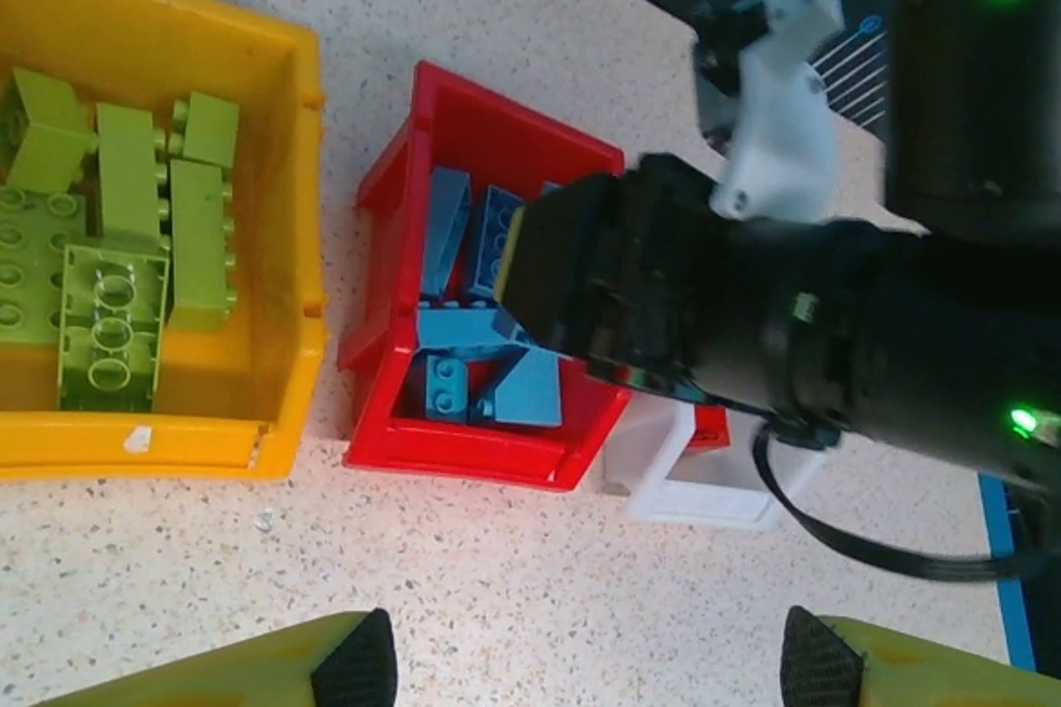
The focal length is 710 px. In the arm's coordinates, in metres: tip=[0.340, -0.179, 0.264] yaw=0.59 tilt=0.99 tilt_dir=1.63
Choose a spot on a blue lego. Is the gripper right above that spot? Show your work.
Blue lego: at (448, 209)
Spot straight below the gripper: (217, 633)
Gap right in the picture ≈ 0.068 m
Gap up in the picture ≈ 0.206 m
Picture right, in the arm's axes = (cos(yaw), sin(yaw)) = (cos(0.59), sin(0.59)) = (0.831, 0.556)
Picture up, in the arm's axes = (-sin(yaw), cos(yaw)) = (-0.556, 0.831)
Move = gap right · picture right + gap up · picture up = 0.068 · (0.831, 0.556) + 0.206 · (-0.556, 0.831) = (-0.058, 0.209) m
New position = tip + move = (0.340, -0.179) + (-0.058, 0.209) = (0.282, 0.030) m
Length of the move = √((-0.058)² + 0.209²) = 0.217 m
Lined up (within 0.02 m)? 0.217 ≥ 0.02, so no
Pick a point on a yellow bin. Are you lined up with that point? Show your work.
Yellow bin: at (138, 42)
Spot straight below the gripper: (217, 633)
Gap right in the picture ≈ -0.074 m
Gap up in the picture ≈ 0.217 m
Picture right, in the arm's axes = (cos(yaw), sin(yaw)) = (cos(0.59), sin(0.59)) = (0.831, 0.556)
Picture up, in the arm's axes = (-sin(yaw), cos(yaw)) = (-0.556, 0.831)
Move = gap right · picture right + gap up · picture up = -0.074 · (0.831, 0.556) + 0.217 · (-0.556, 0.831) = (-0.182, 0.139) m
New position = tip + move = (0.340, -0.179) + (-0.182, 0.139) = (0.158, -0.040) m
Length of the move = √((-0.182)² + 0.139²) = 0.229 m
Lined up (within 0.02 m)? 0.229 ≥ 0.02, so no
